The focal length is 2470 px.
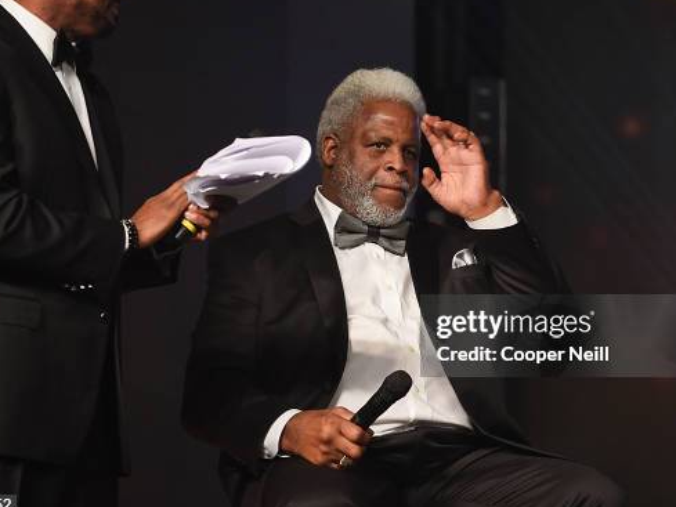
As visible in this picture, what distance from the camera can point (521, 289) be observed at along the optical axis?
5570 mm

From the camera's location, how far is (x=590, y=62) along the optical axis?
277 inches

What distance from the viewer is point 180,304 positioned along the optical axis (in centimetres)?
641

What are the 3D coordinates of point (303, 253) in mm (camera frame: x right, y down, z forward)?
(-76, 0, 5461)

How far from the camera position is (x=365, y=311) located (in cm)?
542

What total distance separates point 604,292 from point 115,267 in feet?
9.59

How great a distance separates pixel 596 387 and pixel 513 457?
6.78 ft

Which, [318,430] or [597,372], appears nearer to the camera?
[318,430]

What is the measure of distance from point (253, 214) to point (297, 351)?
4.64ft

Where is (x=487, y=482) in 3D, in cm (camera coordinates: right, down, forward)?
(30, 46, 500)

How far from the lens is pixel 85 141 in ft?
14.7

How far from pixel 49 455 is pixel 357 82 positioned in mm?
1937

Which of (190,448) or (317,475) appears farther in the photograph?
(190,448)

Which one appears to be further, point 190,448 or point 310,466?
point 190,448

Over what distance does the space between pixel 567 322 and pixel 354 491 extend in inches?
67.6

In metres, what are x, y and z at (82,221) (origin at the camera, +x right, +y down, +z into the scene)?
(-0.44, -0.05, 4.23)

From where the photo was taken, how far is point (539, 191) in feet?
23.0

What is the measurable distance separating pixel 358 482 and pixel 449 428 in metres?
0.54

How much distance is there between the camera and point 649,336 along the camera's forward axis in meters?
6.57

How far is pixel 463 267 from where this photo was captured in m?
5.61

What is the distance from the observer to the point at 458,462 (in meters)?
5.15
